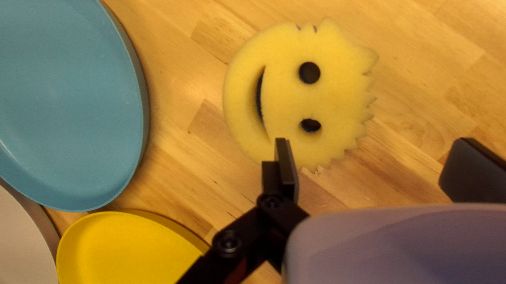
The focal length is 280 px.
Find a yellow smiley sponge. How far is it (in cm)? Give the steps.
Position in the image: (326, 99)
Opposite edges: (224, 82), (372, 102)
Size in the image = sqrt((372 - 224)**2 + (102 - 82)**2) = 149 px
Actual size ~ 9.5 cm
Depth = focal length * actual size / size in the image = 280 * 9.5 / 149 = 17.9 cm
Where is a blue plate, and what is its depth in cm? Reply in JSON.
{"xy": [68, 105], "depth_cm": 29.1}
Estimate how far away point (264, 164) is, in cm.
13.3
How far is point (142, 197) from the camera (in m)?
0.303
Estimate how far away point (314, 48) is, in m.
0.170
